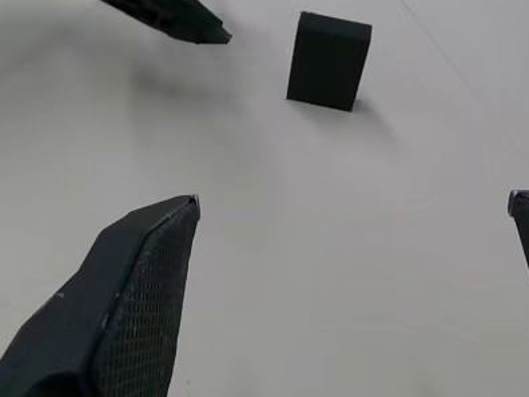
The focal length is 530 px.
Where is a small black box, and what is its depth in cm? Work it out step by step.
Position in the image: (331, 46)
Edge pixels: (320, 104), (337, 19)
Apparent size = √((337 - 320)² + (104 - 19)²) = 87 px
Physical size ≈ 5.3 cm
Distance = focal length × physical size / apparent size = 530 × 5.3 / 87 = 32.3 cm
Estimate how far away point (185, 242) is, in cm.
9.3
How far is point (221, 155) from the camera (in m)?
0.287
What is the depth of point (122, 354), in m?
0.064
